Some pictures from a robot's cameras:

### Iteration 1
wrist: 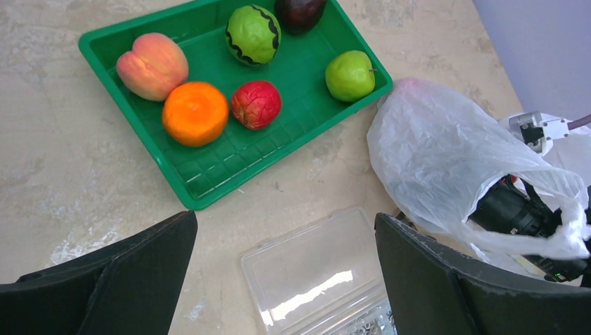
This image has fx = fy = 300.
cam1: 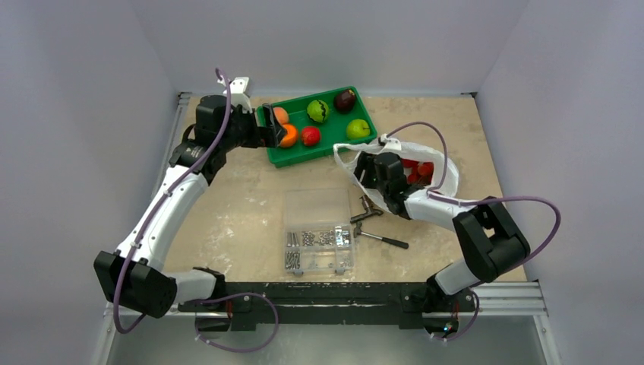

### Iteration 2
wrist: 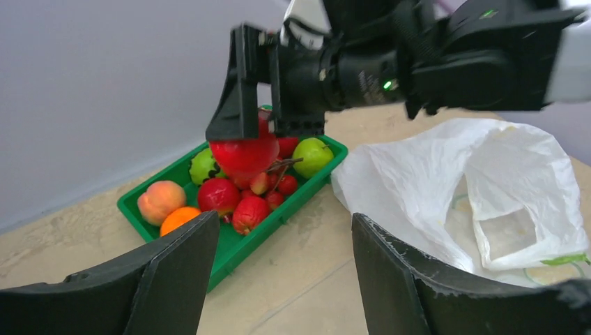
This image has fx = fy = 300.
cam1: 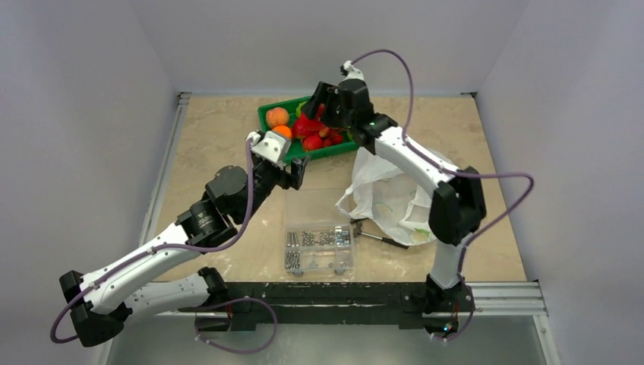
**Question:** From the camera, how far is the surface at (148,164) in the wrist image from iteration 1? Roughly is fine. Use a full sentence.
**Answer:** The distance between the lens and the surface at (148,164) in the wrist image from iteration 1 is 15 inches.

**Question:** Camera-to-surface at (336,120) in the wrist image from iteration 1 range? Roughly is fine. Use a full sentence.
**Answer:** Seen from the camera, the surface at (336,120) in the wrist image from iteration 1 lies at a depth of 17 inches.

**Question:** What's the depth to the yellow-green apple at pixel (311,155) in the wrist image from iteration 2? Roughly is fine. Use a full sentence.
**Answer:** The camera depth at the yellow-green apple at pixel (311,155) in the wrist image from iteration 2 is 22 inches.

